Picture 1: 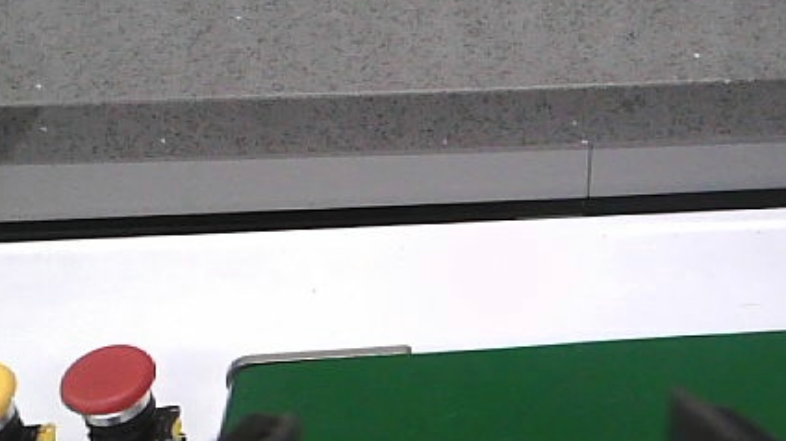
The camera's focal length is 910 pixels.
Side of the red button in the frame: left.
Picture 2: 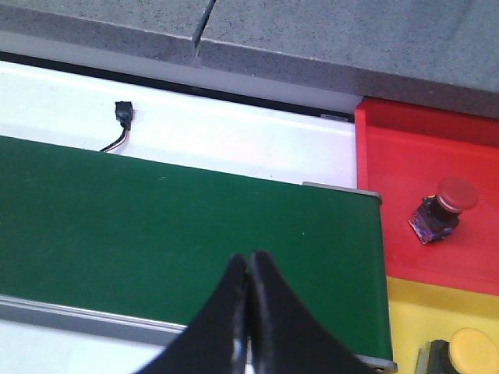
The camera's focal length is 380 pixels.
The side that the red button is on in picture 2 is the right.
